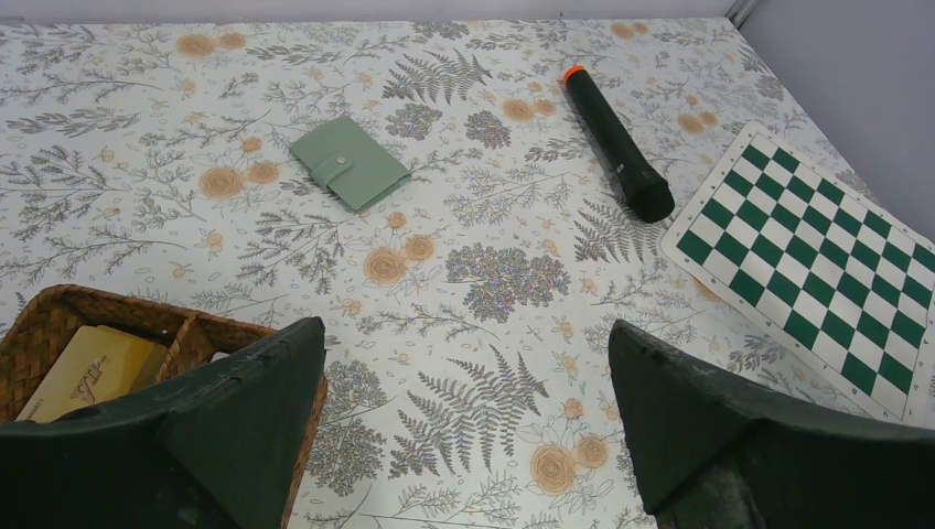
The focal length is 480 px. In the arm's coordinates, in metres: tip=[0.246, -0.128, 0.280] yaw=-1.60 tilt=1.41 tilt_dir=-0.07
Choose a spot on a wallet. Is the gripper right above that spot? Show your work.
Wallet: at (355, 170)
Spot straight below the gripper: (392, 459)
Offset right in the image ~ -0.062 m
Offset up in the image ~ 0.275 m
Image right, in the arm's axes = (cos(yaw), sin(yaw)) = (cos(-1.60), sin(-1.60)) = (-0.029, -1.000)
Image up, in the arm's axes = (-sin(yaw), cos(yaw)) = (1.000, -0.029)
Move = offset right * image right + offset up * image up = -0.062 * (-0.029, -1.000) + 0.275 * (1.000, -0.029) = (0.277, 0.054) m
New position = tip + move = (0.246, -0.128) + (0.277, 0.054) = (0.523, -0.074) m
Length of the move = sqrt(0.277**2 + 0.054**2) = 0.282 m
Lined up (within 0.02 m)? 0.282 >= 0.02, so no
